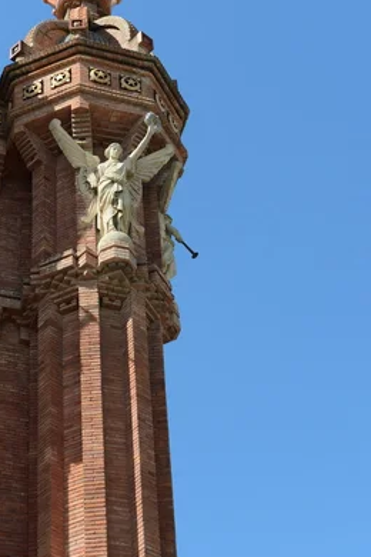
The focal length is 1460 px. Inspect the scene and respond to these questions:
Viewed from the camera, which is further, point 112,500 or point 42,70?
point 42,70

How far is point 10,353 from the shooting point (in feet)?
68.9

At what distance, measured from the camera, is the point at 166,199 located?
23574 millimetres

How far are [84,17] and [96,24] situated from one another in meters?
0.26

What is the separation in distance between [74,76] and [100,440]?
6.98 m

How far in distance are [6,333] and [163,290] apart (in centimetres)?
241

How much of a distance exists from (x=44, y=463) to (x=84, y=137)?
610 cm

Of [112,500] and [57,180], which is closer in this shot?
[112,500]

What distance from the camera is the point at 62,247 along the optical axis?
21.7 metres

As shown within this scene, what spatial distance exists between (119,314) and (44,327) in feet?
3.54

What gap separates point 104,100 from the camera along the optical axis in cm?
2331

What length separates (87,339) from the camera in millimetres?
20243

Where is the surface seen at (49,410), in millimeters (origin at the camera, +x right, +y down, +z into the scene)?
(-1833, 1775, 19664)

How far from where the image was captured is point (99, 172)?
22.4m

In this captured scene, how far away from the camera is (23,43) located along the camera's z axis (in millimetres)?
24644

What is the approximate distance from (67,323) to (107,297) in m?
0.71

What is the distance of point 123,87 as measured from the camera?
2367cm

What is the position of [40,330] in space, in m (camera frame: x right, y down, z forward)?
(-2.07, 0.74, 20.86)

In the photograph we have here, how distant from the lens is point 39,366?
20.6 m

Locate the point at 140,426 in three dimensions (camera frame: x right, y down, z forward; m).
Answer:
(-0.59, 1.95, 19.34)

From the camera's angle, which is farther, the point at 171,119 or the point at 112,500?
the point at 171,119
